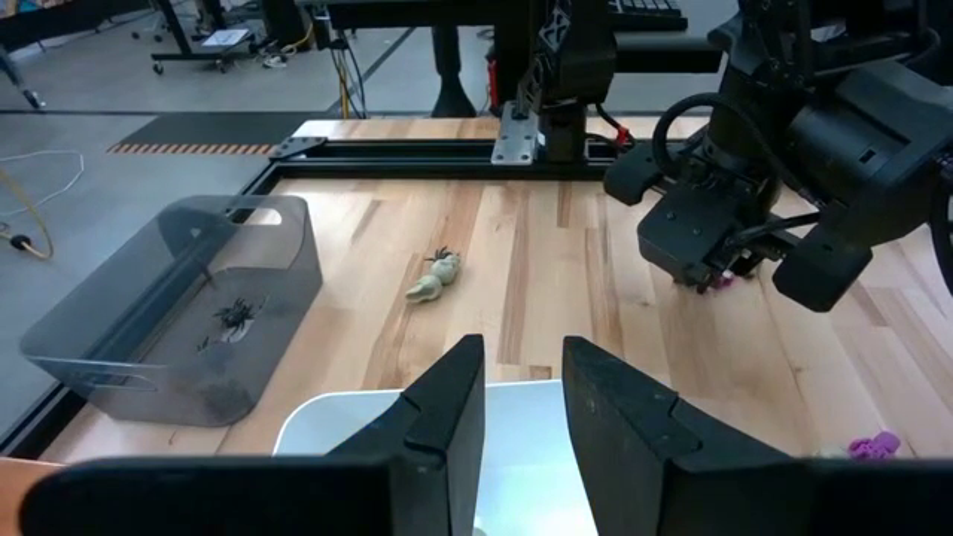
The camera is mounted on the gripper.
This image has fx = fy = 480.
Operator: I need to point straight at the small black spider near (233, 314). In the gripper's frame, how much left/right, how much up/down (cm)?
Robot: 23.5 to the left, 12.9 down
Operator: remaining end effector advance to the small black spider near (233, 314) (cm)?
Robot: 29.8
